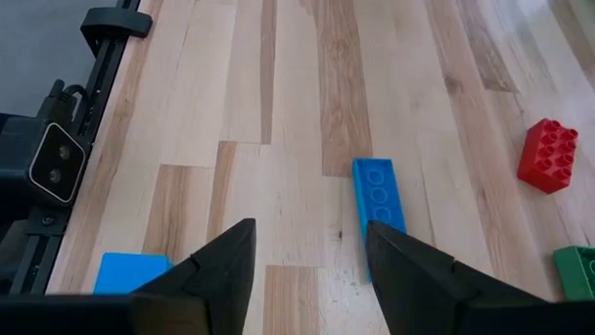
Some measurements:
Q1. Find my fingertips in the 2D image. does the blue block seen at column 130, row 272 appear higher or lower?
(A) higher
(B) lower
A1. (B)

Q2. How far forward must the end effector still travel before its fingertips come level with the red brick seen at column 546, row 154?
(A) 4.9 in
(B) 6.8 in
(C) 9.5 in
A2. (B)

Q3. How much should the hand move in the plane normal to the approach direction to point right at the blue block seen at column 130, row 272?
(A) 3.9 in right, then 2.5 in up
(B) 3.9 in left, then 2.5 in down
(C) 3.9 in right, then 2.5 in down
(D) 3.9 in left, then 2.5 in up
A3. (B)

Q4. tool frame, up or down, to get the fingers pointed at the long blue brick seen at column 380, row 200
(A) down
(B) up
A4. (A)

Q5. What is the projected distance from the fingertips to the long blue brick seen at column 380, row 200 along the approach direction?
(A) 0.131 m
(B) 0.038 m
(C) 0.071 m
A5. (A)

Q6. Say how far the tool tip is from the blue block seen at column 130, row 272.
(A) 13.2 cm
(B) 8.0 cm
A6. (A)

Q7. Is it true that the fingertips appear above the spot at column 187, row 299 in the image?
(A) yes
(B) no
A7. (A)

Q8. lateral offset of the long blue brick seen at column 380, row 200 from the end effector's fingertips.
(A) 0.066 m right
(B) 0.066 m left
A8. (A)

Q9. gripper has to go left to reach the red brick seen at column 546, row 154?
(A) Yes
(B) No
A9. (B)

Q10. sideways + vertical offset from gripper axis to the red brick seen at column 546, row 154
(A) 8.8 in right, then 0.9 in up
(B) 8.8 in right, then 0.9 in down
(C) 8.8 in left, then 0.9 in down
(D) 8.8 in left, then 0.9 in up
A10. (B)

